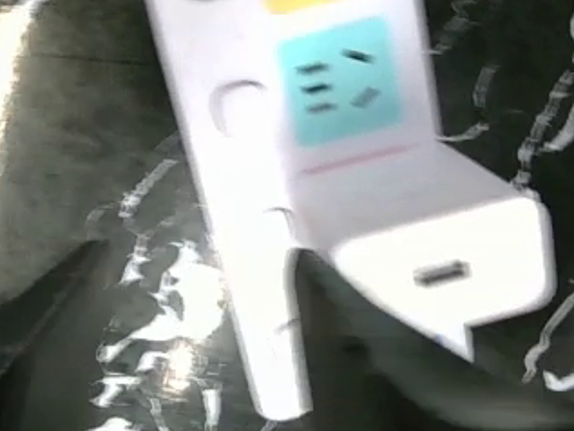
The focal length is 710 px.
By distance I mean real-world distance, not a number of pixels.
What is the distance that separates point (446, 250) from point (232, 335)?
0.389ft

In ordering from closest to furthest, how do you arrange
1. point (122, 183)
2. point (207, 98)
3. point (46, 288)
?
1. point (46, 288)
2. point (207, 98)
3. point (122, 183)

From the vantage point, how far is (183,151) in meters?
0.245

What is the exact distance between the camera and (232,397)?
284 mm

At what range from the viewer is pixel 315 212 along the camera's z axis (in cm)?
20.3

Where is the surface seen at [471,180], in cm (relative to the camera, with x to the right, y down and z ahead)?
(4.9, -1.0, 19.6)

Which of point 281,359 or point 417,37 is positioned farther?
point 281,359

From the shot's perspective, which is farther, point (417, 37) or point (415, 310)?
point (417, 37)

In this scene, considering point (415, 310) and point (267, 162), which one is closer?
point (415, 310)

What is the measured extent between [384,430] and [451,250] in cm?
10.7

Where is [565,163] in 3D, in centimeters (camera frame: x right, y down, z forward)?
(10.3, -2.0, 27.5)

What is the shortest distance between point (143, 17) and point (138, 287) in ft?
0.322

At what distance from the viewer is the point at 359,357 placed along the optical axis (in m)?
0.091

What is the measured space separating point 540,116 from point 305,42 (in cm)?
10.4

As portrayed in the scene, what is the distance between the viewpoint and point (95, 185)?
0.243 metres

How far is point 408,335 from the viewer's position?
99 mm

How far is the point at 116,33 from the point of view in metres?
0.227

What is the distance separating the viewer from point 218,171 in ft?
0.720

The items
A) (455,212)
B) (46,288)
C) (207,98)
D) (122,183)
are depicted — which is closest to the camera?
(46,288)

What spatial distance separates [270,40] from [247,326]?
0.095 m

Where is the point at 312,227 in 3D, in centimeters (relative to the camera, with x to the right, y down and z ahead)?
(0.7, 0.3, 20.1)

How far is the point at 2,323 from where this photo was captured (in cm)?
9.5

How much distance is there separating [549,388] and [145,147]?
0.642 feet
